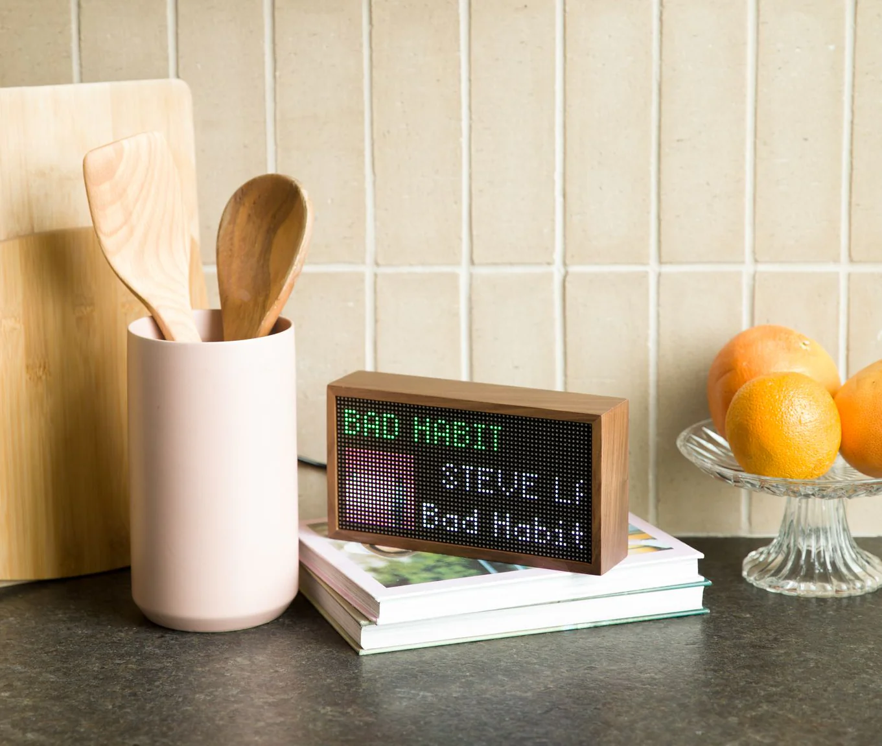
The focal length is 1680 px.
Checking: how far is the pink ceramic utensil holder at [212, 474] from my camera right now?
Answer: It's about 112.4cm away.
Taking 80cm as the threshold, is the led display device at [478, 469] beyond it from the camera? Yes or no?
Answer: Yes.
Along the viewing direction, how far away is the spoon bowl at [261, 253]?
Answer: I'd estimate 119.7cm.
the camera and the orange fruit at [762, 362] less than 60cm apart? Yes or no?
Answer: No.
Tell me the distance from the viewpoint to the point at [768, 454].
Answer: Approximately 117.3cm.
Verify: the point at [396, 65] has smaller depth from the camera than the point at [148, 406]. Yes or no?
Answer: No.
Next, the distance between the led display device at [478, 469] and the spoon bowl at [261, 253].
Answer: Roughly 21.8cm.
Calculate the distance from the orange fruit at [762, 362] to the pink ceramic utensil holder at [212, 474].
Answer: Looks like 42.0cm.
